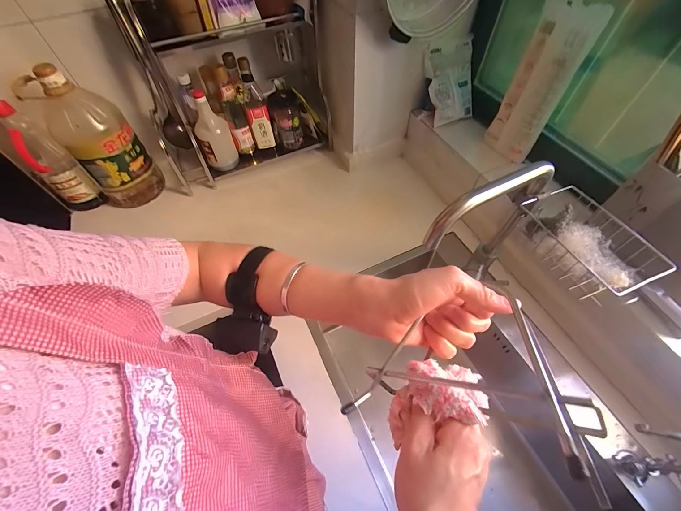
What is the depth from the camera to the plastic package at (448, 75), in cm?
77.8
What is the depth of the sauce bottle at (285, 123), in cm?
87.9
